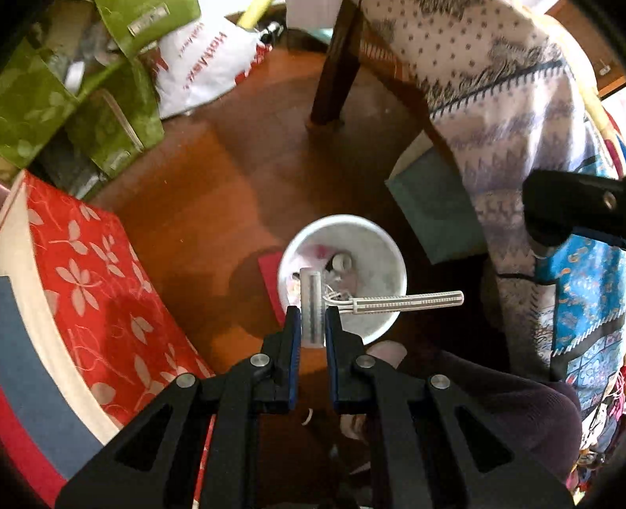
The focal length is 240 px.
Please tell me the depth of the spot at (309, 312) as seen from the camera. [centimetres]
Approximately 13 centimeters
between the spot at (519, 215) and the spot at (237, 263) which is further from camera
The spot at (237, 263)
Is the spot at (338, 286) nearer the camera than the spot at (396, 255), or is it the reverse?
The spot at (396, 255)
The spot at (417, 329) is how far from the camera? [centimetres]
Approximately 54 centimeters
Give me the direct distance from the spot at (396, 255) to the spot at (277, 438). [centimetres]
Approximately 49 centimeters
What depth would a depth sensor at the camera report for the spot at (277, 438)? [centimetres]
Approximately 44 centimeters
